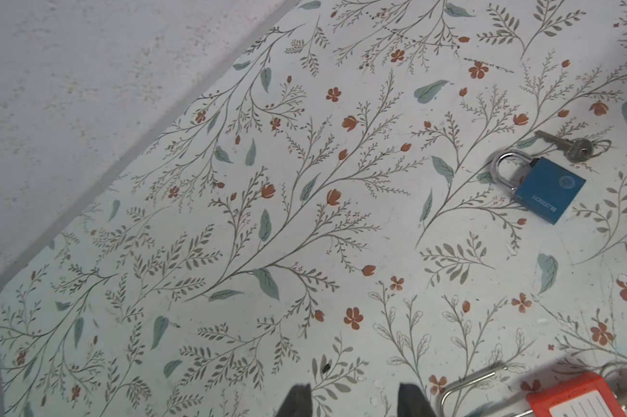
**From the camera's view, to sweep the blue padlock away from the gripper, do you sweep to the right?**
Yes.

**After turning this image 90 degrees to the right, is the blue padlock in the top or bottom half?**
Bottom.

